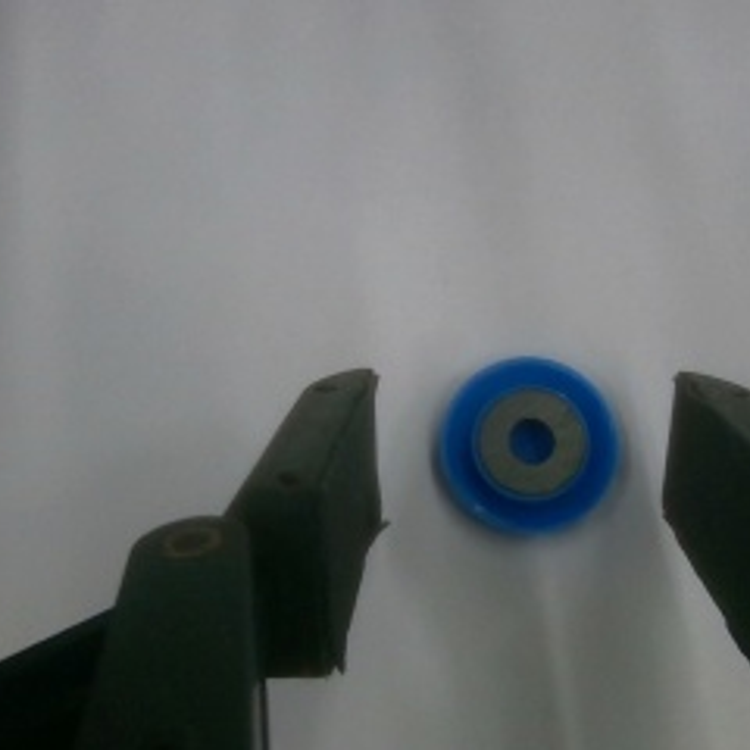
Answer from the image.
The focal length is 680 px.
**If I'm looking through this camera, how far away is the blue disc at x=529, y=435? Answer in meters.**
Its depth is about 0.12 m.

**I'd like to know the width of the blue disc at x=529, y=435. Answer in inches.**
Around 1 in across.

